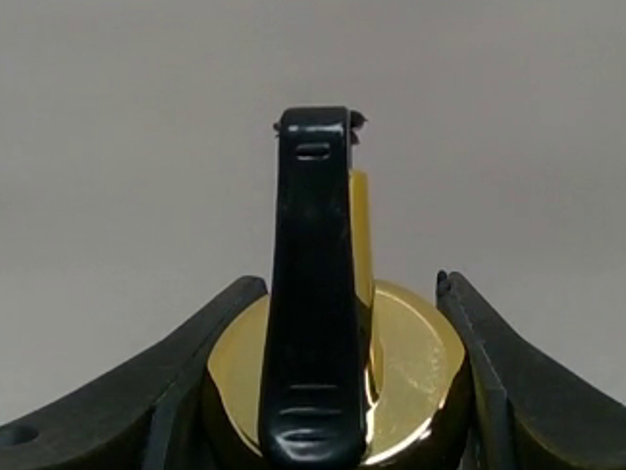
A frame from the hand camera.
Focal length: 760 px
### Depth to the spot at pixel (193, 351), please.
The spot at pixel (193, 351) lies at roughly 105 mm from the camera.

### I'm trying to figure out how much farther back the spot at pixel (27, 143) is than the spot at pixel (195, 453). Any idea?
The distance from the camera to the spot at pixel (27, 143) exceeds that to the spot at pixel (195, 453) by 277 mm.

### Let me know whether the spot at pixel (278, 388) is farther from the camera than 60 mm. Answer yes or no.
Yes

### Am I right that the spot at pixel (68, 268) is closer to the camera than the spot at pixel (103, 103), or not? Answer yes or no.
No

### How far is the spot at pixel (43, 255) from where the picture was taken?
The camera's distance to the spot at pixel (43, 255) comes out to 424 mm.

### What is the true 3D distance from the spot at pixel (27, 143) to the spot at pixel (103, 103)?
The actual distance between the spot at pixel (27, 143) and the spot at pixel (103, 103) is close to 48 mm.

